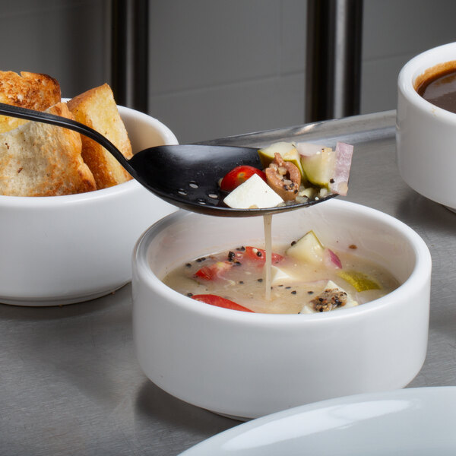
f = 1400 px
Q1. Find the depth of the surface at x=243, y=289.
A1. Approx. 576 millimeters

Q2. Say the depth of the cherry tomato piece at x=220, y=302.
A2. Approx. 542 millimeters

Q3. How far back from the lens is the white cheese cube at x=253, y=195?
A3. Approx. 555 millimeters

